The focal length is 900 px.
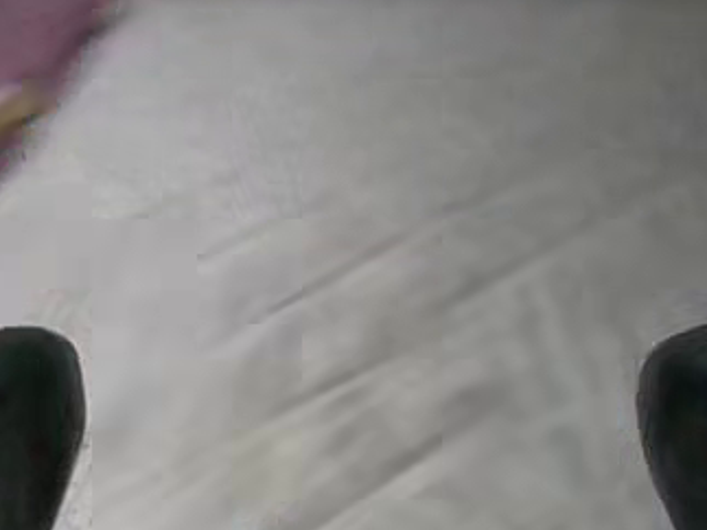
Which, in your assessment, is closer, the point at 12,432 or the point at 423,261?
the point at 12,432

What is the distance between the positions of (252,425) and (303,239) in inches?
9.38

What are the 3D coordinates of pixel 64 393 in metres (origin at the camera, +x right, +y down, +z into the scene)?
(-0.032, 0.014, 0.097)

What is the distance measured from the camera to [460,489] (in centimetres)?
52.9

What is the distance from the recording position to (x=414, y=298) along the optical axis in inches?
27.62

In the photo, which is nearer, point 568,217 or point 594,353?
point 594,353

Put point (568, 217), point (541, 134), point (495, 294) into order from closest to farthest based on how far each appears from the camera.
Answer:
point (495, 294), point (568, 217), point (541, 134)

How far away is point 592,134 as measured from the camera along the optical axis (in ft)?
3.25

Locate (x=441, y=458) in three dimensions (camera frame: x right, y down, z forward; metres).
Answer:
(0.054, 0.121, 0.551)

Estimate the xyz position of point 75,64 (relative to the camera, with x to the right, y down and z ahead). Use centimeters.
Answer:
(-33.7, -24.2, 108.2)

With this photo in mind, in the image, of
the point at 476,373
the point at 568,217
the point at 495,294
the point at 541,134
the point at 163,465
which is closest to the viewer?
the point at 163,465

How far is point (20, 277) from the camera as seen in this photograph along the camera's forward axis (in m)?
0.69

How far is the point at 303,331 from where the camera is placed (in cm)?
65.5

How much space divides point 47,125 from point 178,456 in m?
0.52

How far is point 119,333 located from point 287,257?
6.47 inches

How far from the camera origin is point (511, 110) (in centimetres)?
103.2

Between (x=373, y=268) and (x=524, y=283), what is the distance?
0.403 feet

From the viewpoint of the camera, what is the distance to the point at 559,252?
776mm

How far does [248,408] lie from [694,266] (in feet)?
1.38

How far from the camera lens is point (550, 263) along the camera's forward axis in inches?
29.96

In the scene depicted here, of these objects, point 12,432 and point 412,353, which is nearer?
point 12,432

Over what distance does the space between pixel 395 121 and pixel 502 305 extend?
35.3cm

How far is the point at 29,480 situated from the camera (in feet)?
0.28
